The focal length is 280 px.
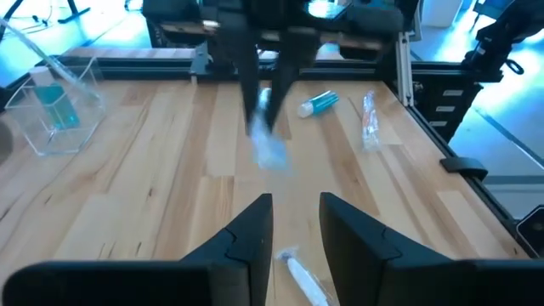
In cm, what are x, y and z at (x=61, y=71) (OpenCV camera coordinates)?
(-32.6, -12.9, 41.8)

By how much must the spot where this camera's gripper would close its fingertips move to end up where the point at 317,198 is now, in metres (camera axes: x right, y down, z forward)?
(0.044, 0.034, 0.235)

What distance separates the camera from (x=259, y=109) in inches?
7.93

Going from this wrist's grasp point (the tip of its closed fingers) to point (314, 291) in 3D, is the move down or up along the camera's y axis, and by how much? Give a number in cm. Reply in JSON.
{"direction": "down", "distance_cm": 10.5}

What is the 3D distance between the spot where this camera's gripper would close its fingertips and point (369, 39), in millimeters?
153

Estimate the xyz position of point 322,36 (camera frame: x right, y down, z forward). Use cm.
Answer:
(3.6, -8.8, 20.4)

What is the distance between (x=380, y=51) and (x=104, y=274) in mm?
230

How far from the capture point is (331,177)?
37.5 cm

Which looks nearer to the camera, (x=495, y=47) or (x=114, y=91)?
(x=114, y=91)

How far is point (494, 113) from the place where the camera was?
2.206 m

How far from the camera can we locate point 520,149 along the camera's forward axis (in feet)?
6.033

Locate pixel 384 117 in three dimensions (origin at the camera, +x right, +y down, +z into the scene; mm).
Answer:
(201, -69, 497)

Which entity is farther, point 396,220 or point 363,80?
point 363,80

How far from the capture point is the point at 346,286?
0.260 feet

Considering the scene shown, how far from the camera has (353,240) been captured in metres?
0.073

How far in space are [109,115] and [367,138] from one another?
43.6 centimetres

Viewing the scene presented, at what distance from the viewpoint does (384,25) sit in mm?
184

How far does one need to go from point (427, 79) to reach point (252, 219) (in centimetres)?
66.5

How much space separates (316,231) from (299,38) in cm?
20.5

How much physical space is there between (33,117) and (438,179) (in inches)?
25.15

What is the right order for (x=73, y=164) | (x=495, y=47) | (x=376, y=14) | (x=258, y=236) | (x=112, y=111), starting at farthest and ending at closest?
(x=495, y=47)
(x=112, y=111)
(x=73, y=164)
(x=376, y=14)
(x=258, y=236)

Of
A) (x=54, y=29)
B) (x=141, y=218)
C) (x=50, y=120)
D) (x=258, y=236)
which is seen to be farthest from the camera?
(x=54, y=29)

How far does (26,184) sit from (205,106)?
27.7cm

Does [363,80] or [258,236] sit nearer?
[258,236]

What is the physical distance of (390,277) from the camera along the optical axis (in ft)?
0.182

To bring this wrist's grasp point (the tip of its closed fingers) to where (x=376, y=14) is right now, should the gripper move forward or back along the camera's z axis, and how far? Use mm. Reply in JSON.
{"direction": "forward", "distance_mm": 74}

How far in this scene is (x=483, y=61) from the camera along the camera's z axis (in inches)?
24.01
